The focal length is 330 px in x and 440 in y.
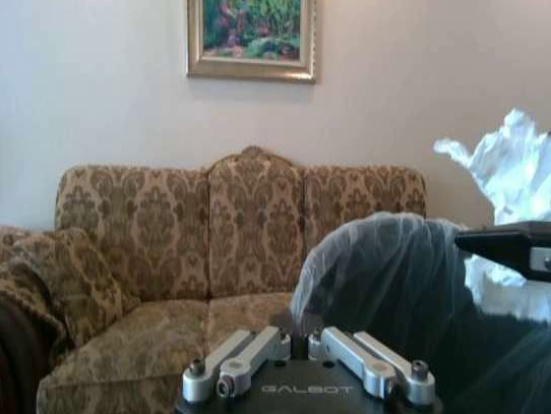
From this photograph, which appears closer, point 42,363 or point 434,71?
point 42,363

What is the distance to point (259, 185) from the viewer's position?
184.9 centimetres

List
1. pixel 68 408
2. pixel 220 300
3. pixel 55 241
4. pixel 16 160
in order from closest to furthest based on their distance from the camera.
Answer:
1. pixel 68 408
2. pixel 55 241
3. pixel 220 300
4. pixel 16 160

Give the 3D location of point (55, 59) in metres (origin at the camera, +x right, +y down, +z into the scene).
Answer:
(-1.257, -0.631, 1.902)

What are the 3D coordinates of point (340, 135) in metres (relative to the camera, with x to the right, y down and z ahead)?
(0.434, -0.360, 2.220)

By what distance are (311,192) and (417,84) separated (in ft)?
3.458

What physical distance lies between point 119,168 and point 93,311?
2.138 feet

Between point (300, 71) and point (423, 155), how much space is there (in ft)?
3.228

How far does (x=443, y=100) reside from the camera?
233.9 cm

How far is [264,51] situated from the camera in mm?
2097

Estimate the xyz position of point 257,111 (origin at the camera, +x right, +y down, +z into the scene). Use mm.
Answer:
(-113, -459, 2123)

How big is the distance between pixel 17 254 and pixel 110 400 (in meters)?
0.568

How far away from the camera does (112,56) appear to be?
1952 mm

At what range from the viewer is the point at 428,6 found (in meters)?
2.282

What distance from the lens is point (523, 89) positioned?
2.448 m

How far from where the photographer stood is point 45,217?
1.927m

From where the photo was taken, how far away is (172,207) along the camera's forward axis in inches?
68.66

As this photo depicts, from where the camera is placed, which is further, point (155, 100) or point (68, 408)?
point (155, 100)

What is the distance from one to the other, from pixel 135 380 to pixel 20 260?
1.906 ft

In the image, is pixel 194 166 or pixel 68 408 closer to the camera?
pixel 68 408

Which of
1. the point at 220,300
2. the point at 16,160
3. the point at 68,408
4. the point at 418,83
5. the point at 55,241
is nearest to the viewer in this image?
the point at 68,408

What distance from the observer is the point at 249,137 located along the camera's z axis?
2119mm

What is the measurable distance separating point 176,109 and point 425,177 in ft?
5.656
